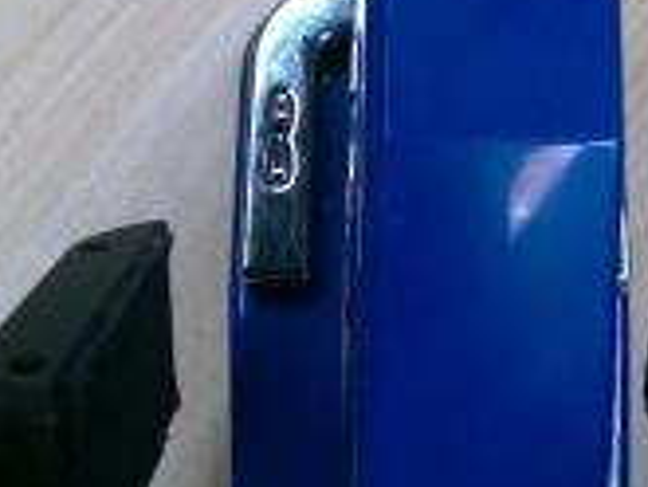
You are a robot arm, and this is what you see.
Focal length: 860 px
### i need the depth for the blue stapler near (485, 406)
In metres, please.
0.073 metres

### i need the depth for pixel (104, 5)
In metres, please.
0.145 metres

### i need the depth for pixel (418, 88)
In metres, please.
0.076 metres

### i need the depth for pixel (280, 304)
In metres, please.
0.119 metres

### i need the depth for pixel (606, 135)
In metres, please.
0.075 metres

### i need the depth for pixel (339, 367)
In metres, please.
0.116 metres

